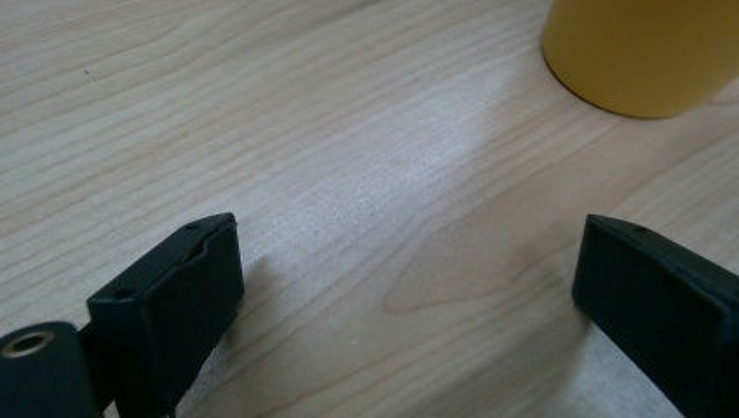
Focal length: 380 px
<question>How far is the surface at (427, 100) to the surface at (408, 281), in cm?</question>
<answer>6.2 cm</answer>
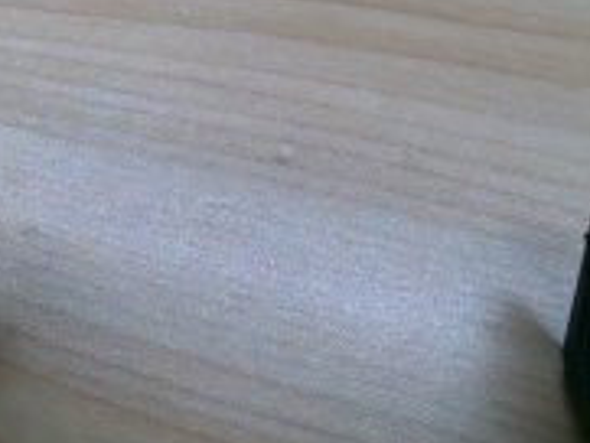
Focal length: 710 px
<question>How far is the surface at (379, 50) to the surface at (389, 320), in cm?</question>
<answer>4.9 cm</answer>
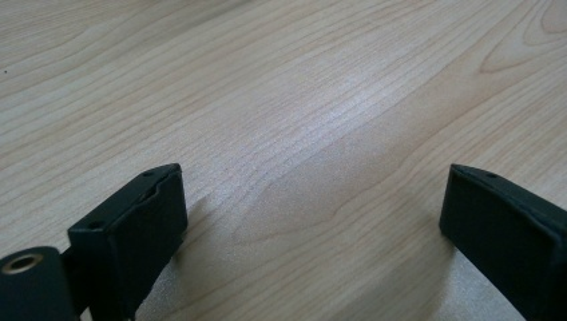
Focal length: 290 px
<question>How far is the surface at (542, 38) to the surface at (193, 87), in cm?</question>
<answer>16.7 cm</answer>
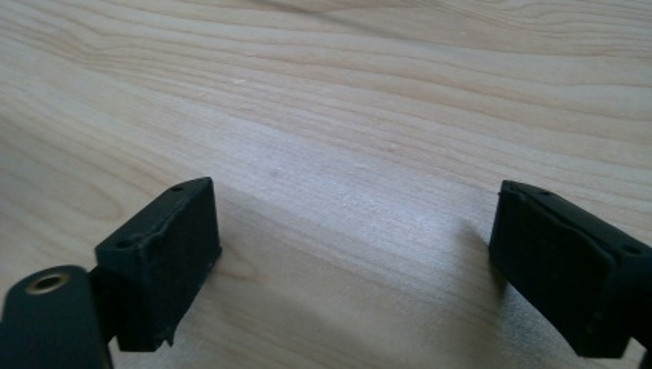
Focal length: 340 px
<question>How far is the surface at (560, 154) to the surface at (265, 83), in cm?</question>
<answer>10.9 cm</answer>
